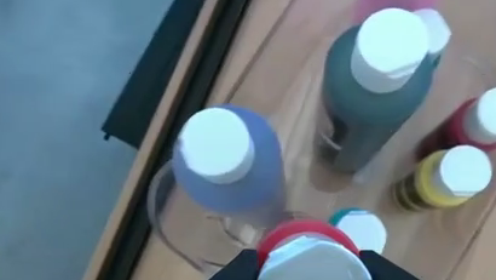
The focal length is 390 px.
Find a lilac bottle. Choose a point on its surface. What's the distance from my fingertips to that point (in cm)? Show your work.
Where the fingertips would meet: pixel (306, 267), depth ~ 11.0 cm
Lilac bottle: pixel (226, 154), depth ~ 15.1 cm
Ahead = object depth - fingertip depth = 15.1 - 11.0 = 4.1 cm
Right of the fingertips ~ -2.7 cm
Down from the fingertips ~ -3.6 cm
Total distance = sqrt(ahead**2 + right**2 + down**2) = sqrt(4.1**2 + (-2.7)**2 + (-3.6)**2) = 6.1 cm
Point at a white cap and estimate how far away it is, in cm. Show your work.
Location: (391, 39)
Edge pixels: (356, 40), (420, 61)
Apparent span = sqrt((420 - 356)**2 + (61 - 40)**2) = 67 px
True span ~ 2.6 cm
Distance from the camera = focal length * true span / apparent span = 390 * 2.6 / 67 = 15.1 cm
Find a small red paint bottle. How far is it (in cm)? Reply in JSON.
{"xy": [490, 116], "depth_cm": 20.5}
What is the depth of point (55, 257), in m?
1.18
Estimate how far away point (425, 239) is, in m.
0.30
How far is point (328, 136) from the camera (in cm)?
23.5
